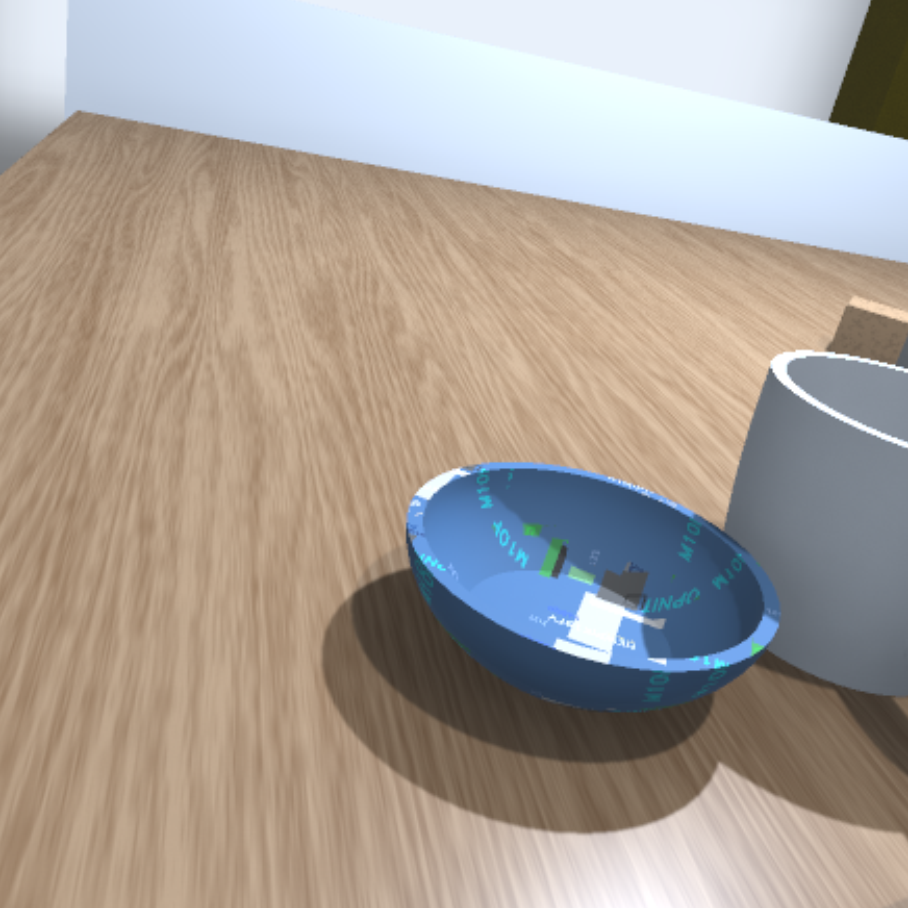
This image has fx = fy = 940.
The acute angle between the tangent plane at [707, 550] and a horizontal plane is 74 degrees.
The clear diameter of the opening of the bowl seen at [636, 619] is 9.9 centimetres.
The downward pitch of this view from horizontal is 24 degrees.
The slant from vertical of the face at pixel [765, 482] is 4 degrees.
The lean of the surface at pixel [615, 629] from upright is 90 degrees.
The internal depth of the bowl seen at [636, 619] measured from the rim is 2.8 centimetres.
